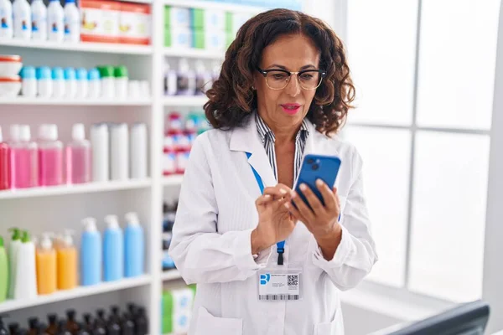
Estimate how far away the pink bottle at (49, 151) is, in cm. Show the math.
Opposite edges: (49, 123), (52, 185)
True size ≈ 27.5 cm
Size in the image = sqrt((52 - 49)^2 + (185 - 123)^2) = 62 px
Focal length ≈ 580 px
Depth = focal length * true size / size in the image = 580 * 27.5 / 62 = 257.3 cm
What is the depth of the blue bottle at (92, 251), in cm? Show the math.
Opposite edges: (91, 217), (90, 285)
True size ≈ 32.0 cm
Size in the image = sqrt((91 - 90)^2 + (285 - 217)^2) = 68 px
Depth = focal length * true size / size in the image = 580 * 32.0 / 68 = 272.9 cm
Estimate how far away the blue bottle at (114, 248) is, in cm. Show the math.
Opposite edges: (113, 214), (113, 280)
True size ≈ 32.0 cm
Size in the image = 280 - 214 = 66 px
Depth = focal length * true size / size in the image = 580 * 32.0 / 66 = 281.2 cm
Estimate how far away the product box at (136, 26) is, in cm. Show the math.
Opposite edges: (135, 3), (135, 44)
True size ≈ 19.6 cm
Size in the image = 44 - 3 = 41 px
Depth = focal length * true size / size in the image = 580 * 19.6 / 41 = 277.3 cm
